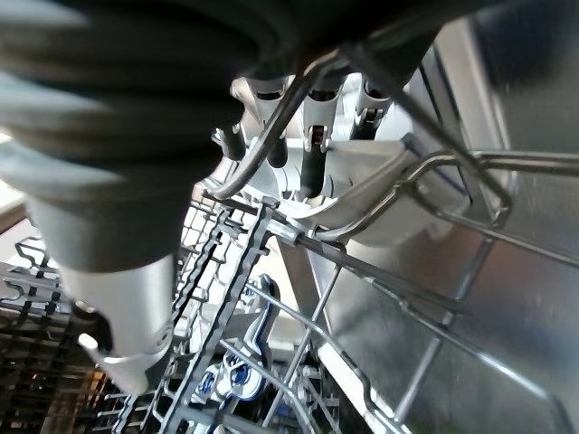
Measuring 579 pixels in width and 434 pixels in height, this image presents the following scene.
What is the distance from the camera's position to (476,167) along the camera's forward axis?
0.122 meters

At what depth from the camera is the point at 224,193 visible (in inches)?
4.61

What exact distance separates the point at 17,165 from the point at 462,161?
0.462 ft

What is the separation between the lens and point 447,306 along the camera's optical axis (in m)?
0.181

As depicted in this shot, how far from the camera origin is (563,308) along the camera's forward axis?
178 mm

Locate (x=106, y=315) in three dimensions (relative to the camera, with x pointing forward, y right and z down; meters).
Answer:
(0.075, -0.044, 0.022)

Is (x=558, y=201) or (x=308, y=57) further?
(x=558, y=201)

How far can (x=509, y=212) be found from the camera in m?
0.173

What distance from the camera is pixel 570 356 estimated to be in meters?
0.176

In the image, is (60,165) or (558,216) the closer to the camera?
(60,165)

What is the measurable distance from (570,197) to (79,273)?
0.243 meters

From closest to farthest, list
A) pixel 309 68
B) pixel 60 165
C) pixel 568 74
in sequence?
pixel 60 165 → pixel 309 68 → pixel 568 74

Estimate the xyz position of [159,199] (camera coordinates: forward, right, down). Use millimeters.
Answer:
(61, -25, -7)

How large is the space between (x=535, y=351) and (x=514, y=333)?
0.015 metres

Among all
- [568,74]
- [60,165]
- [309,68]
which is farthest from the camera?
[568,74]

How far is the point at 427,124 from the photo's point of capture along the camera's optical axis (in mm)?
103

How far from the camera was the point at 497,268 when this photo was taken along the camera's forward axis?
0.206 metres

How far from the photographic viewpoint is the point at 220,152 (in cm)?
6.3

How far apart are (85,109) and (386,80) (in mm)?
67

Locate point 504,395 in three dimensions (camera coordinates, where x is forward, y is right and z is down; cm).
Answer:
(20.8, 16.7, 12.1)

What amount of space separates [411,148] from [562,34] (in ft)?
0.406
